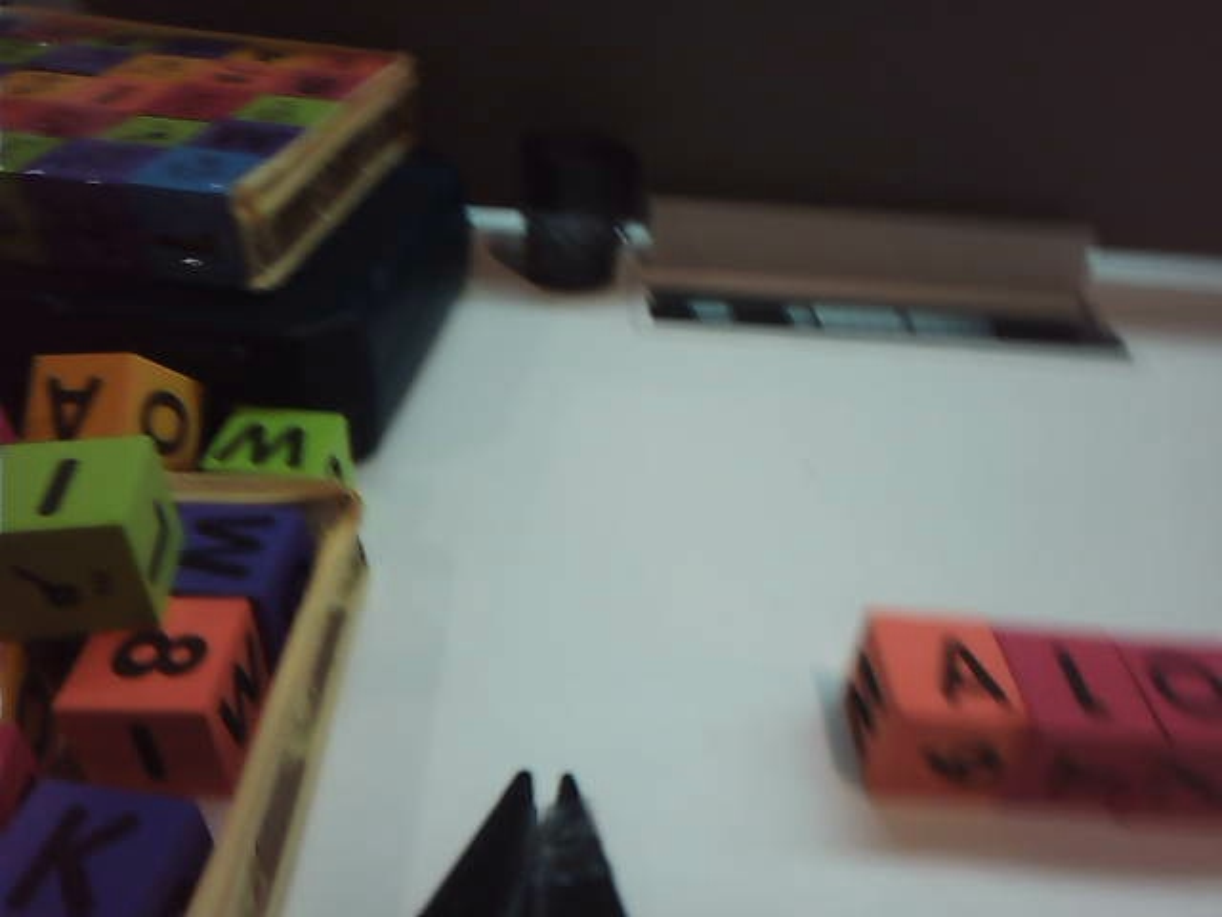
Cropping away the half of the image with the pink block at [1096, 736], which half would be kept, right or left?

left

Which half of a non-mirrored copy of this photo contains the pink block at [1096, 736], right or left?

right

